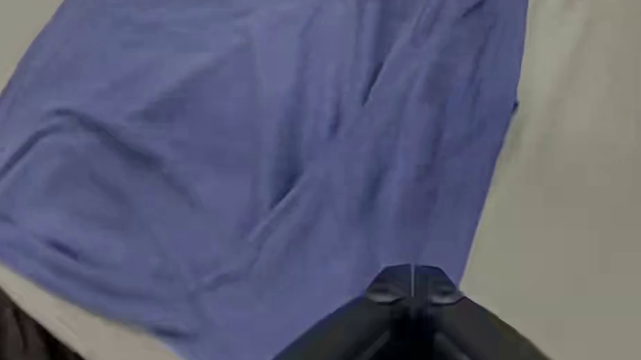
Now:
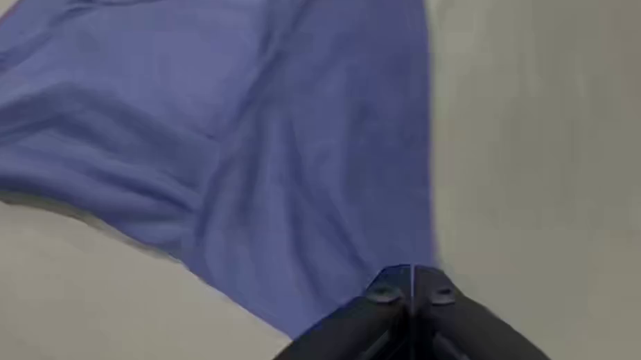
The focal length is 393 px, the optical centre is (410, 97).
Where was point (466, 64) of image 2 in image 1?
[591, 115]
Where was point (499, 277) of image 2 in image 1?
[614, 299]
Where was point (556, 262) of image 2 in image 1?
out of view
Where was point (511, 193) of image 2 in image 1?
[627, 229]
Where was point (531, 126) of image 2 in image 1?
out of view
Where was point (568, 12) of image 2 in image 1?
out of view
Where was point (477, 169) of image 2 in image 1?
[600, 208]
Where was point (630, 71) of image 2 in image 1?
out of view
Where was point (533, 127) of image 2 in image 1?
out of view
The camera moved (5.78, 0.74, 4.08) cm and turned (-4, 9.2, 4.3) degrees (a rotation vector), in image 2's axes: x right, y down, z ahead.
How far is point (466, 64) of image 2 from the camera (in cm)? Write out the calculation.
Match in image 1: (591, 115)
Lens distortion: too large to triangulate
Depth by eye ~ 28.1 cm
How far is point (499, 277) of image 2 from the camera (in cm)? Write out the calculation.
Match in image 1: (614, 299)
Lens distortion: too large to triangulate
Depth by eye ~ 20.9 cm
